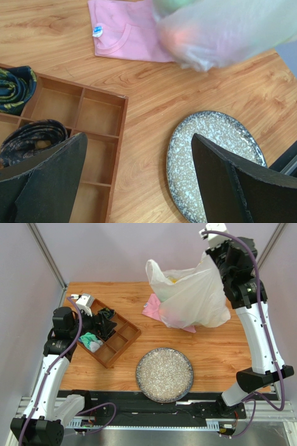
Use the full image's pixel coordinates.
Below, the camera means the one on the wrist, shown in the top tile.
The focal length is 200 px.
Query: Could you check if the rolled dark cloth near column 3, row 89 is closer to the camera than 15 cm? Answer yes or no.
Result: No
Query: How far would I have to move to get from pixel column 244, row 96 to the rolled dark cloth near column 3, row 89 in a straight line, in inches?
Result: 23.0 in
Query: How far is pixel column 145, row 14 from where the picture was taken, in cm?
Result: 54.1 cm
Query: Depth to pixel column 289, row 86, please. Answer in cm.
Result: 68.8 cm
